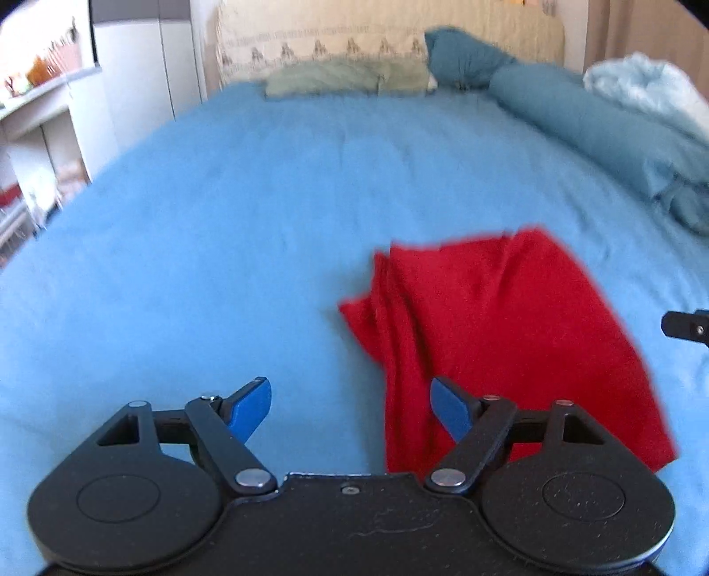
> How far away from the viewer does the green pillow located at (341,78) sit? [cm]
It's 99.5 cm away.
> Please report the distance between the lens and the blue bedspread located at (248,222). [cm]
The blue bedspread located at (248,222) sits about 36.0 cm away.
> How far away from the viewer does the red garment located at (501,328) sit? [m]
It's 0.227 m away.
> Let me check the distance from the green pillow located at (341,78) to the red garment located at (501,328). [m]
Close to 1.172 m.
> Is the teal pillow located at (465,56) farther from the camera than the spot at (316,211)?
yes
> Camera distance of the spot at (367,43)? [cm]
About 115.1 cm.
